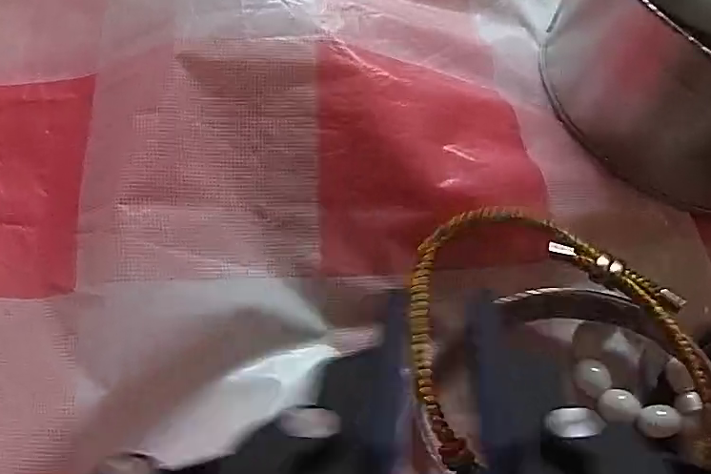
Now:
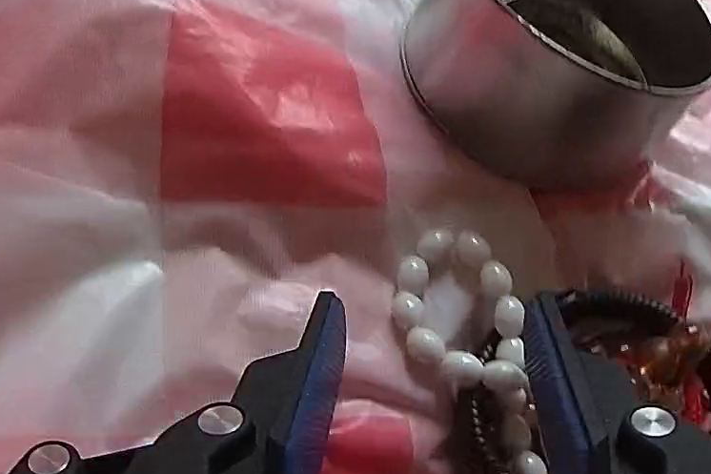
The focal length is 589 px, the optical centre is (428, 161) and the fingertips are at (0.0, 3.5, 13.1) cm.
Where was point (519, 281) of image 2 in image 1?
[685, 314]
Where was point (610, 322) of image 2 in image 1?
out of view
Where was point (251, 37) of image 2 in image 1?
[402, 78]
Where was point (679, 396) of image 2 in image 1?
out of view
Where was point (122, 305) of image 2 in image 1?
[295, 386]
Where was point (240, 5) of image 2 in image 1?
[384, 43]
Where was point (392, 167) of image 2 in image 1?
[560, 205]
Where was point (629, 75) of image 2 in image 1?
out of view
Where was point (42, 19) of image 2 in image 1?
[168, 73]
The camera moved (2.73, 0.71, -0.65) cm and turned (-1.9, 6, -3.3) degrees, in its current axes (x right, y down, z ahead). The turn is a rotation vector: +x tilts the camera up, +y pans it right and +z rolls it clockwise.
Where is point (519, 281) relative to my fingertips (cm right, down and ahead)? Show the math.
Same point in image 1: (685, 314)
Lens distortion: too large to triangulate
Depth by eye ≈ 15.8 cm
Right of the camera = (x − centre x) × depth ÷ focal length = (519 − 428) × 15.8 ÷ 589 = 2.4 cm
Down from the camera = (y − centre y) × depth ÷ focal length = (281 − 161) × 15.8 ÷ 589 = 3.2 cm
From the fingertips = (right, down, depth) − fingertips = (2.4, 3.2, 15.8) − (0.0, 3.5, 13.1) = (2.4, -0.3, 2.7) cm
Is that point where the fingertips would close? no
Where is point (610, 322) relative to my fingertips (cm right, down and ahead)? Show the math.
Same point in image 1: out of view, so can't triangulate
Depth by eye ≈ 15.9 cm
Right of the camera ≈ 5.2 cm
Down from the camera ≈ 4.6 cm
From the fingertips = (right, down, depth) − fingertips = (5.2, 4.6, 15.9) − (0.0, 3.5, 13.1) = (5.2, 1.1, 2.8) cm
Is that point where the fingertips would close? no
